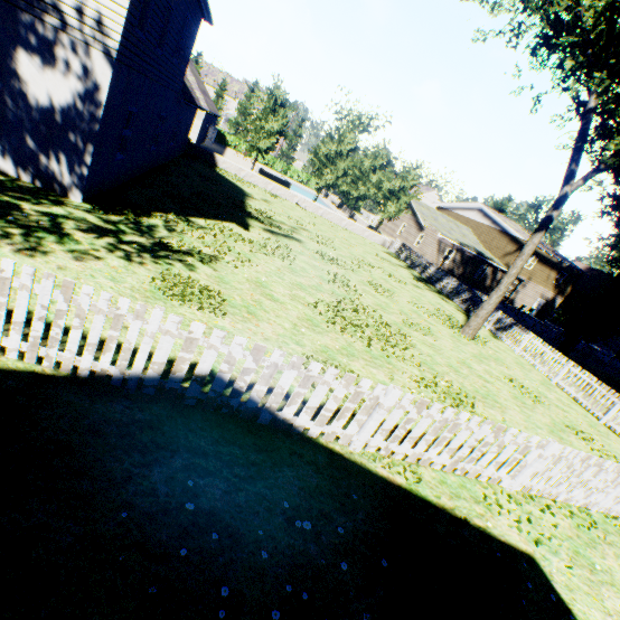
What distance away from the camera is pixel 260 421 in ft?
16.9

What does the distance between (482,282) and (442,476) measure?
4101 cm

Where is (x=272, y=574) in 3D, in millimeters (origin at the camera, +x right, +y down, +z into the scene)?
(-371, 2597, 3489)

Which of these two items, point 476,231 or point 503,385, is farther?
point 476,231

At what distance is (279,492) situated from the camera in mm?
4358

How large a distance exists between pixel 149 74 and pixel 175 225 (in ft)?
15.4

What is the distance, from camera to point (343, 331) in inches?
395

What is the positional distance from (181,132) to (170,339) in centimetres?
2204

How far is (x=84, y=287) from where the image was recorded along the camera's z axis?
151 inches

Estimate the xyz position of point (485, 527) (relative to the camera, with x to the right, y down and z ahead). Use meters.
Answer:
(2.72, 3.39, 5.70)

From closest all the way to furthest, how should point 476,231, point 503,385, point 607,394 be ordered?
1. point 503,385
2. point 607,394
3. point 476,231

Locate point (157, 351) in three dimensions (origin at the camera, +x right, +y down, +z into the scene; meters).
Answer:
(-1.89, 0.52, 4.35)

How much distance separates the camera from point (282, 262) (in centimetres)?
1340

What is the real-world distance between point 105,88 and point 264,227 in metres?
9.48

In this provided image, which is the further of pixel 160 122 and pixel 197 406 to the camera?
pixel 160 122

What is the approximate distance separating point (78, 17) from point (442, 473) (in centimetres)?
1186

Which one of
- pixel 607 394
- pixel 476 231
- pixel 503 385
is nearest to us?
pixel 503 385

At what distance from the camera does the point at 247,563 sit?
136 inches

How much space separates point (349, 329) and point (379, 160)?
35967mm

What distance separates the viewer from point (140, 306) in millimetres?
4044

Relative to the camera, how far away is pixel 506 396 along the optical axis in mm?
12062

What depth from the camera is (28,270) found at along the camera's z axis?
12.0 feet

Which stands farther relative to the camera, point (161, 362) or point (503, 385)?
point (503, 385)
